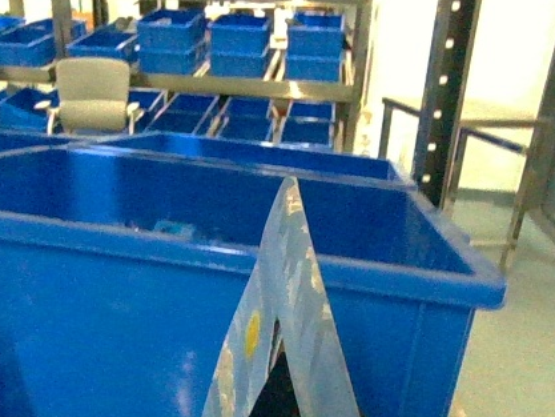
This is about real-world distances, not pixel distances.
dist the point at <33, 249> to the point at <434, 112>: 598 mm
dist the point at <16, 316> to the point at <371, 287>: 234 mm
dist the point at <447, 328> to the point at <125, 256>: 198 mm
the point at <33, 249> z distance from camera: 331 mm
